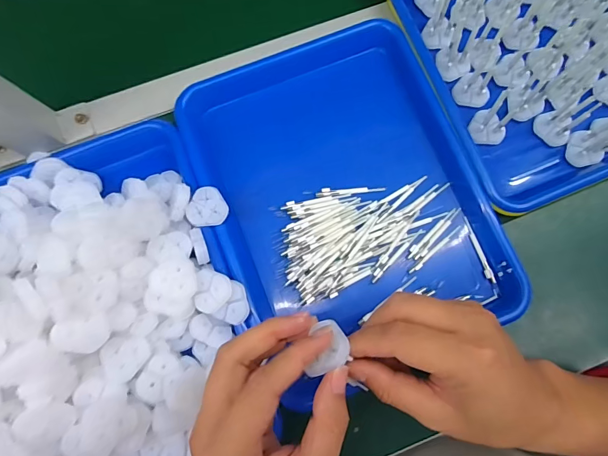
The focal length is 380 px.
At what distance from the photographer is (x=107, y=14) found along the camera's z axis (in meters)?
0.646

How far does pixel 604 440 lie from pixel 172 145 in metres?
0.431

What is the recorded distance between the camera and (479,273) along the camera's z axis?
0.352 m

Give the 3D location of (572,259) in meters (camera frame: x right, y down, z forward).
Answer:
(0.277, 0.033, 0.355)

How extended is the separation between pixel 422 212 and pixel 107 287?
28.7 centimetres

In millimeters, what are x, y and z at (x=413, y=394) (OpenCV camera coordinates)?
(74, 109, 242)

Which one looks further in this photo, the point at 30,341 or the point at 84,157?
the point at 84,157

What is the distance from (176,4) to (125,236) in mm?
547

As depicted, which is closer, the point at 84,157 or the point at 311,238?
the point at 311,238

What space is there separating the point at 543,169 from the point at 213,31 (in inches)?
24.70

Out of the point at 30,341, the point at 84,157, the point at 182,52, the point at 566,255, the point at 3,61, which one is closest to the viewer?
the point at 30,341

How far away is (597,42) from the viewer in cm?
35.2

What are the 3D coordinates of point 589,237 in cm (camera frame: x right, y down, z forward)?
(29.5, 1.0, 35.5)

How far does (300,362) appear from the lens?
0.231 meters

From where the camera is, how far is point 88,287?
0.320 m

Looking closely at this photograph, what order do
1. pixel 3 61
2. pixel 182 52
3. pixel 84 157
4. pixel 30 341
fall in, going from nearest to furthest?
pixel 30 341
pixel 84 157
pixel 3 61
pixel 182 52

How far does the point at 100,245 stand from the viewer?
313mm

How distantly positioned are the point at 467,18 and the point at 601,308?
336 mm

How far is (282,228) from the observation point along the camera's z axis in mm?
377

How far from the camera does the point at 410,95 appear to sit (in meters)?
0.379

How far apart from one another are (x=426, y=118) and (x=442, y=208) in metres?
0.093

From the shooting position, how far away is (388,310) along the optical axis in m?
0.249

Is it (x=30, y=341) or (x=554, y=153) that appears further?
(x=554, y=153)
